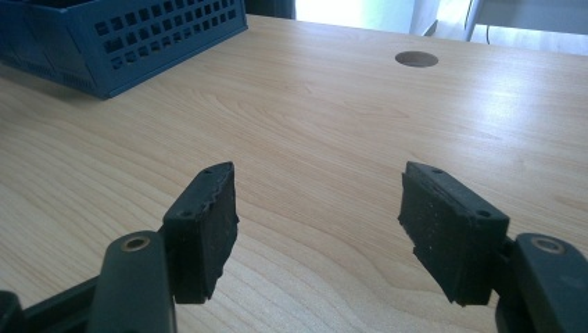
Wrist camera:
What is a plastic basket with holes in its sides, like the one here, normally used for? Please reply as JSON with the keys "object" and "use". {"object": "plastic basket", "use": "storing and carrying things"}
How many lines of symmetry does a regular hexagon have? A regular hexagon has six lines of symmetry.
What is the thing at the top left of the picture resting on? The table
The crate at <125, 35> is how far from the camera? About 32.2 cm.
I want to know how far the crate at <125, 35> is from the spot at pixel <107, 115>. About 9.3 cm.
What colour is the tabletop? Light wood brown
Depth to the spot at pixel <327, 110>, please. About 28.3 cm.
